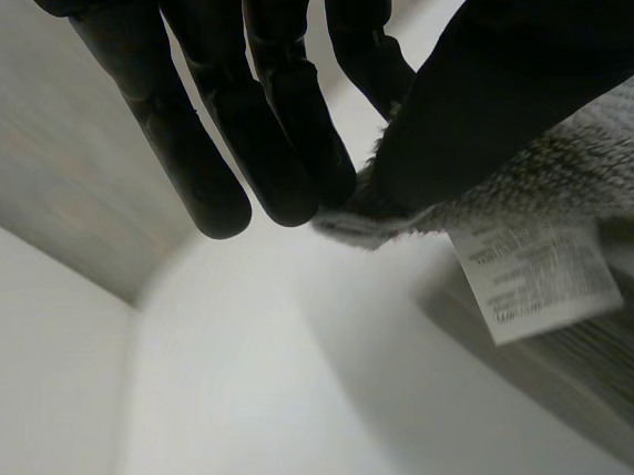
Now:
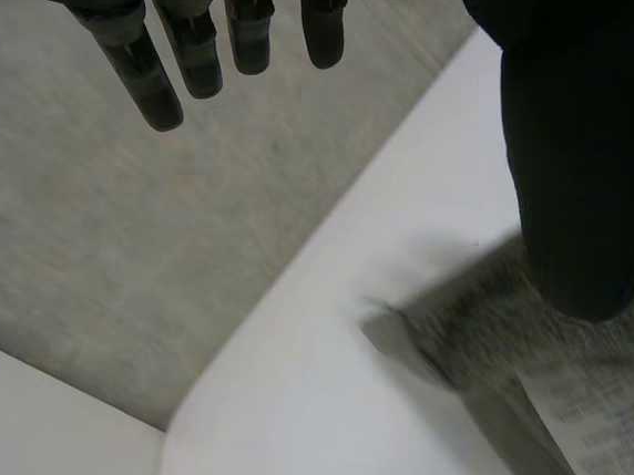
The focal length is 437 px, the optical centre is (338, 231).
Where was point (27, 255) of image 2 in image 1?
[7, 124]
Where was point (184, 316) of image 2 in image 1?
[159, 202]
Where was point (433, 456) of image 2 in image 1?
[384, 284]
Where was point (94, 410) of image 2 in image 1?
[71, 277]
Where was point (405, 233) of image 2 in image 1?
[373, 136]
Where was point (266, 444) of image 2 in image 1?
[241, 297]
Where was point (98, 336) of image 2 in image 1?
[75, 211]
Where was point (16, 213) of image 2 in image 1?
out of view
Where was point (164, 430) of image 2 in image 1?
[134, 303]
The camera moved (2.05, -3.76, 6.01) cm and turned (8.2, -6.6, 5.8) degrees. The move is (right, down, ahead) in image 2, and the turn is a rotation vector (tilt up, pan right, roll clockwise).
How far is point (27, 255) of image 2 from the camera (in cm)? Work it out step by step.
Match in image 1: (7, 124)
Lens distortion: small
Without the rotation = (7, 124) rotated by (-8.2, 6.6, -5.8) degrees = (80, 222)
Disparity in x = 80 − 27 = 53 px
Pixels from centre = 80 − 338 = -258 px
Depth = (focal length × move right − pixels from centre × move ahead) / disparity = (437 × 2.05 − (-258) × 6.01) / 53 = (895.85 − (-1550.58)) / 53 = 2446.43 / 53 = 46.2 cm
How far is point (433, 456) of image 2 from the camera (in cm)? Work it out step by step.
Match in image 1: (384, 284)
Lens distortion: small
Without the rotation = (384, 284) rotated by (-8.2, 6.6, -5.8) degrees = (446, 343)
Disparity in y = 343 − 456 = -113 px
Pixels from centre = 343 − 231 = 112 px
Depth = (focal length × move down − pixels from centre × move ahead) / disparity = (437 × (-3.76) − 112 × 6.01) / (-113) = (-1643.12 − 673.12) / (-113) = -2316.24 / (-113) = 20.5 cm
